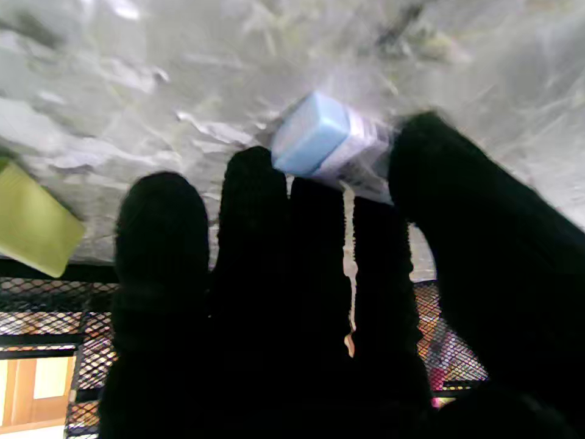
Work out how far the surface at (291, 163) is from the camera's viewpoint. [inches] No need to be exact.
4 inches
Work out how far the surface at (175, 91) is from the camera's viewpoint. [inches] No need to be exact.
3 inches
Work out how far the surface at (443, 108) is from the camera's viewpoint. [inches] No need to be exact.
3 inches
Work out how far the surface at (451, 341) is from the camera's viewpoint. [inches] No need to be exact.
11 inches
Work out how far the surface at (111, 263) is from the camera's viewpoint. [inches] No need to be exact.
8 inches
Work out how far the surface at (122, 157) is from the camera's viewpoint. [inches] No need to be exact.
4 inches
